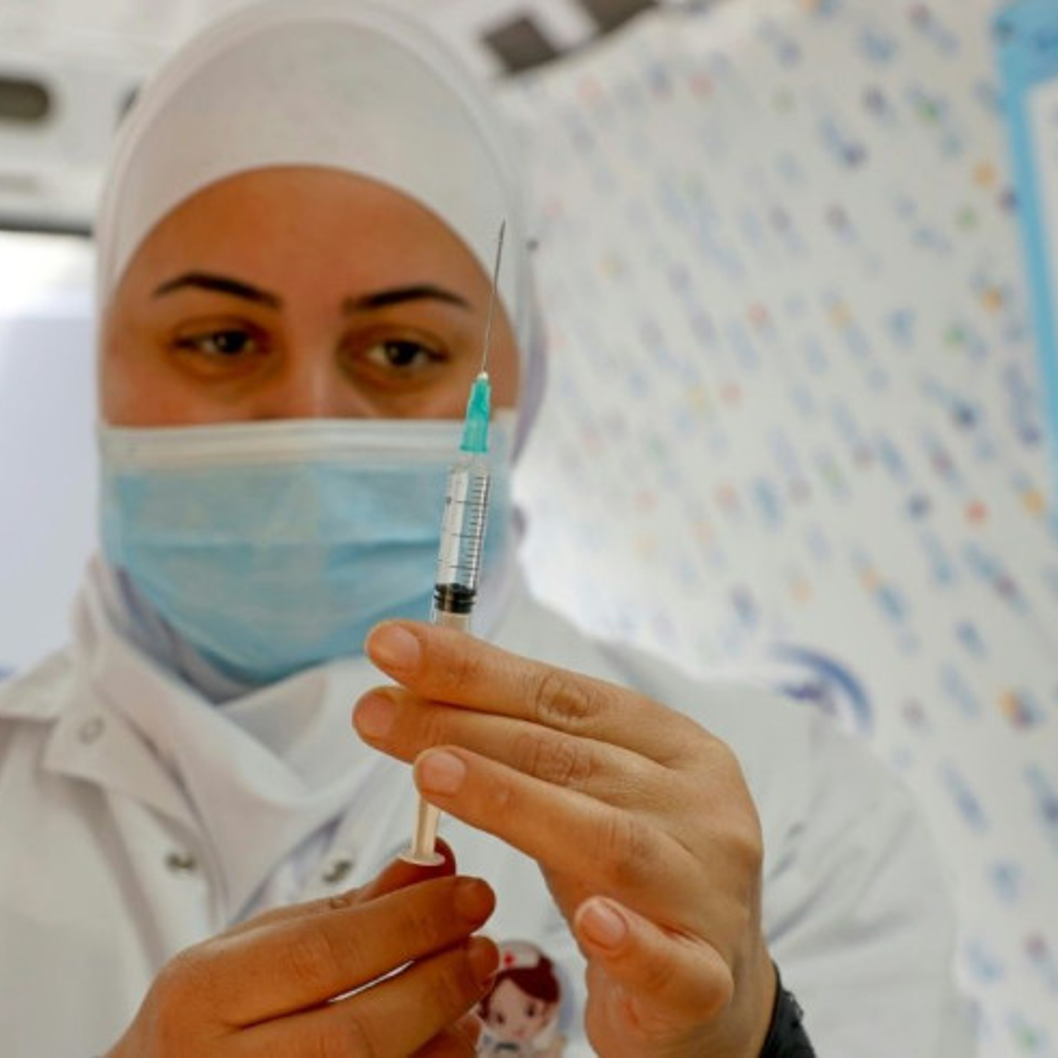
Relative to the camera, the blue surgical mask sits at a depth of 74.6 cm.
Of the point at (279, 117) and the syringe, the one in front from the camera's view is the syringe.
The z-distance from the camera to the point at (504, 607) is 78.7 cm.
As the crow flies, the syringe at (463, 538) to the point at (504, 607) is 19.6 cm.
From the point at (223, 486) to the blue surgical mask at (286, 530) it is 2.7 cm.
The direct distance between the point at (279, 117) and the point at (331, 117) works out to 1.8 cm.
